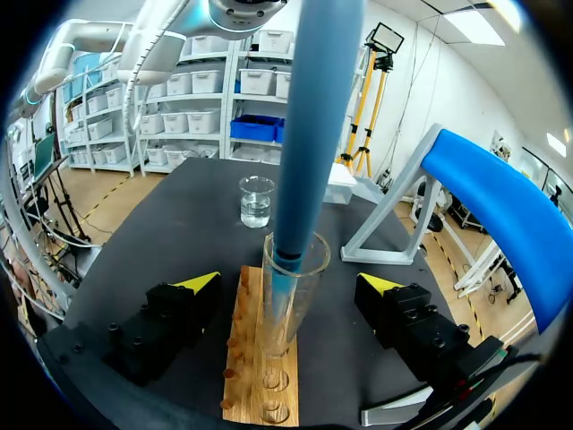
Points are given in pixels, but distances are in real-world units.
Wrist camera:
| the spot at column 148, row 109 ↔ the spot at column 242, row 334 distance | 113.4 inches |
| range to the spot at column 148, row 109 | 69.2 inches |
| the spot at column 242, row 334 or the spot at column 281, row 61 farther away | the spot at column 281, row 61 |
